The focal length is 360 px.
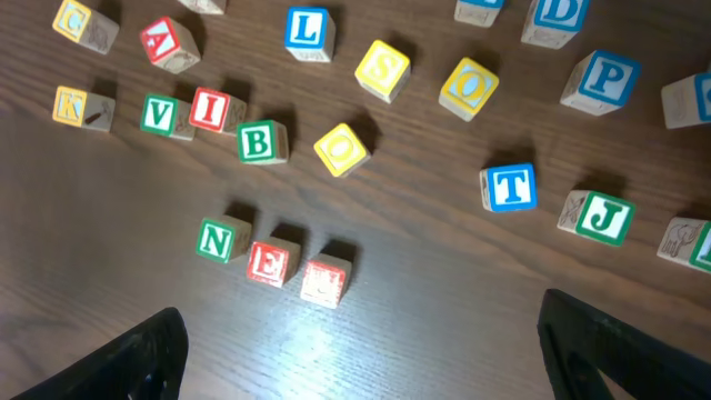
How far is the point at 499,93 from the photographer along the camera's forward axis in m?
0.271

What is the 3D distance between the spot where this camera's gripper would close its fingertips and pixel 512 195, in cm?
18.8

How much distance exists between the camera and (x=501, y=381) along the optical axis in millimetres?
279

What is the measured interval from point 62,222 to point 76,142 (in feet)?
0.258

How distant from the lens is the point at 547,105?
0.265 meters

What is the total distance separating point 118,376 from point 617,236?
273mm

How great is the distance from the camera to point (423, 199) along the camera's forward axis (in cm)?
28.4

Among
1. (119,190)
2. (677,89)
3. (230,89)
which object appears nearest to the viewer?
(677,89)

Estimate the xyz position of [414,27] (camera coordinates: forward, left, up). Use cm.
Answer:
(28.0, -4.9, 13.4)

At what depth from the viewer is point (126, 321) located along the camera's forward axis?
337 millimetres

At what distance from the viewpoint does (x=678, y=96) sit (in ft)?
0.776

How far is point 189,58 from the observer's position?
0.302 m

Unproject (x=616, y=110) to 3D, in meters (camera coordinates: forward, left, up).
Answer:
(0.258, -0.191, 0.063)

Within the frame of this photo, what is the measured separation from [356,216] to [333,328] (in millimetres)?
96

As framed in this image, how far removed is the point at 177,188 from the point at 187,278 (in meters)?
0.082

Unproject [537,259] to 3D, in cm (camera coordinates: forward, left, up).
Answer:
(27.1, -14.0, -4.6)

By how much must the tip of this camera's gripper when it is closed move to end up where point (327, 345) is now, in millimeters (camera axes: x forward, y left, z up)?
(208, 21, -89)

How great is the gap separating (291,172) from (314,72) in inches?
3.32

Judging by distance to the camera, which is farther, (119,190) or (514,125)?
(119,190)

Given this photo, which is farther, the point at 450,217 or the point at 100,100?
the point at 100,100

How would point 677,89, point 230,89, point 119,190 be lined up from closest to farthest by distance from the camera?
1. point 677,89
2. point 230,89
3. point 119,190

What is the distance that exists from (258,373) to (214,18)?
312 mm

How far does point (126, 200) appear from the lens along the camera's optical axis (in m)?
0.332

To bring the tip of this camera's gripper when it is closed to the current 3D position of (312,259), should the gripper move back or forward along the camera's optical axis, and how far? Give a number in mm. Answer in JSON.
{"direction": "forward", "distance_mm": 182}

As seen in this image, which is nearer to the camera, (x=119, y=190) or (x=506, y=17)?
(x=506, y=17)

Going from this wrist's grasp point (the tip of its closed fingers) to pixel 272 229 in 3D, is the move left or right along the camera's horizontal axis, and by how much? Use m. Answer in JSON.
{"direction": "left", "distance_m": 0.067}

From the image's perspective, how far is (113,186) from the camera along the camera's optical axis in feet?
1.095
